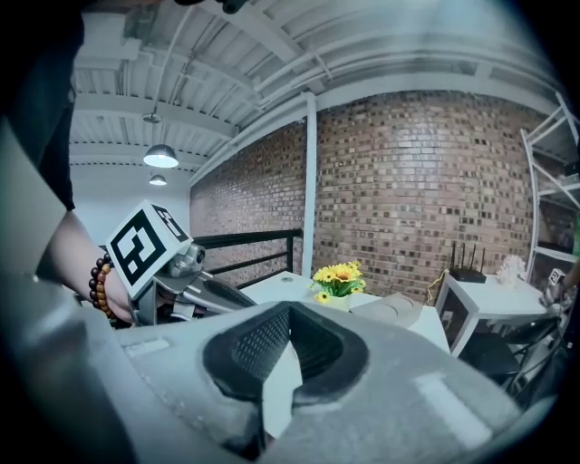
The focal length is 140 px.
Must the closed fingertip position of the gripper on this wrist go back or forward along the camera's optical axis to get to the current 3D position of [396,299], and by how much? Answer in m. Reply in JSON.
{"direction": "forward", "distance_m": 0.277}

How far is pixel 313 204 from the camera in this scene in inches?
49.64

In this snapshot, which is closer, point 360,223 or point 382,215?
point 382,215

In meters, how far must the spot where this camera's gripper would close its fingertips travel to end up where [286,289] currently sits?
0.561

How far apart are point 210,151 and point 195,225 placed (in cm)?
245.5

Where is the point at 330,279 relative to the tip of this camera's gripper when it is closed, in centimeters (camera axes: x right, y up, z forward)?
(13.1, -9.2, 30.1)

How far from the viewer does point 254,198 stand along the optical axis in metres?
2.012

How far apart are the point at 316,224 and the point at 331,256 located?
1.187 feet

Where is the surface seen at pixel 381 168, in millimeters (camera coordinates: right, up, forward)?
(769, 557, 980)

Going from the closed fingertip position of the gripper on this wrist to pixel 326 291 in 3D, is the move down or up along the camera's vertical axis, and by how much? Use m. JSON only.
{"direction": "down", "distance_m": 0.140}

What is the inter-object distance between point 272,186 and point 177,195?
4.611 metres

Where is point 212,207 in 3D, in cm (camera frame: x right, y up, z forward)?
(-192.0, 62.4, 306.9)

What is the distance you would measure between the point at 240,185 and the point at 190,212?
3734 millimetres

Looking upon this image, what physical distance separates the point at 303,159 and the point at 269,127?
0.892 m

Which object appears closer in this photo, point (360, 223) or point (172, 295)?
point (172, 295)

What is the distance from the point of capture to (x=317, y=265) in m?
1.415

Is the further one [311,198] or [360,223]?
[311,198]

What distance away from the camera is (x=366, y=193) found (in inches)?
42.52

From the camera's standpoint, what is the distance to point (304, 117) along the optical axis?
137.7 cm

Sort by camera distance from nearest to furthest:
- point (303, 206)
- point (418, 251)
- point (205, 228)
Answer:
point (418, 251) → point (303, 206) → point (205, 228)

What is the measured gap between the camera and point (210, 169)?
3073 mm

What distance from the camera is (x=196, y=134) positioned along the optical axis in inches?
88.21

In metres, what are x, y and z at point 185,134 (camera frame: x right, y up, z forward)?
(-2.292, 2.152, 2.150)

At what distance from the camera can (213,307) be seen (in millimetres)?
112

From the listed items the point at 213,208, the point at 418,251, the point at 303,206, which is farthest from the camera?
the point at 213,208

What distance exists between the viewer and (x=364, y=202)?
109.7cm

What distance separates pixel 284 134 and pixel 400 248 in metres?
1.847
